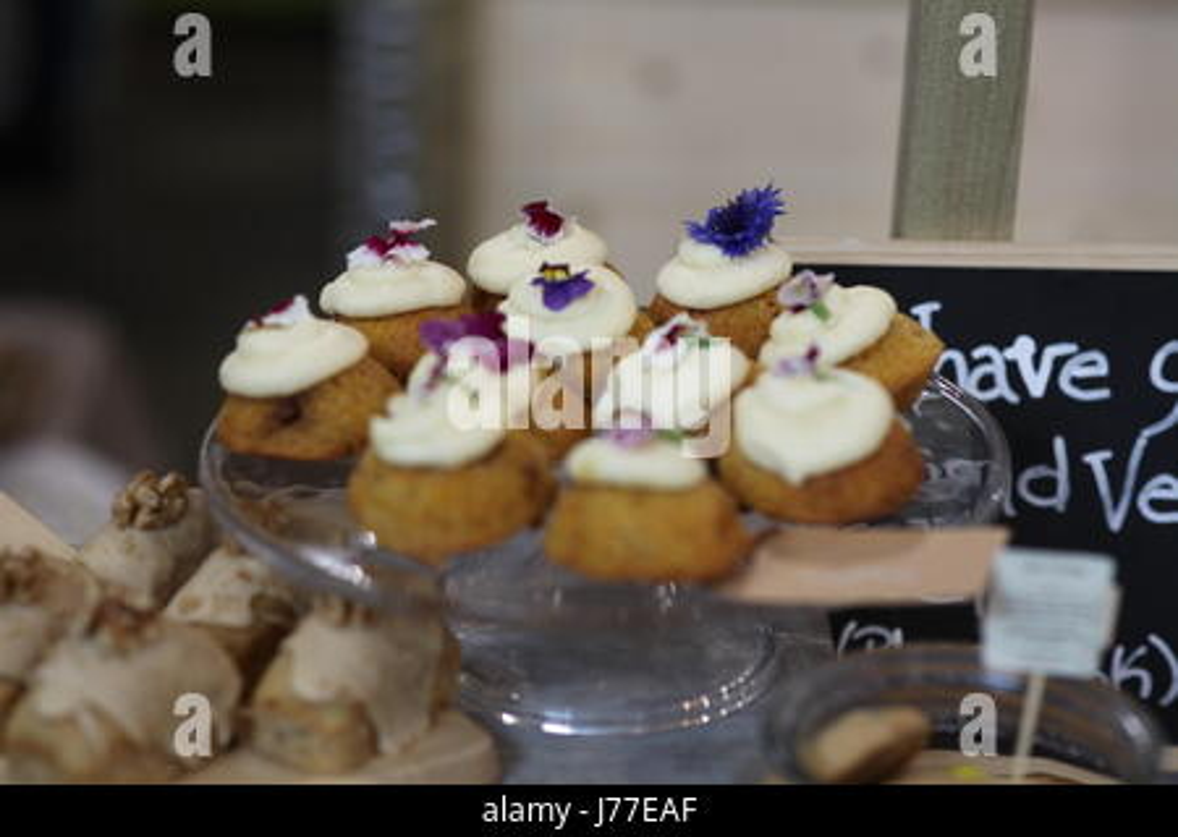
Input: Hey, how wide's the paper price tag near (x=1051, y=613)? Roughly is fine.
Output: 5 centimetres
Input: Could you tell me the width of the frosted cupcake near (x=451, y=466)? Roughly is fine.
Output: 6 centimetres
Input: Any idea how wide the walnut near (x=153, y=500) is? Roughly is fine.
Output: 3 centimetres
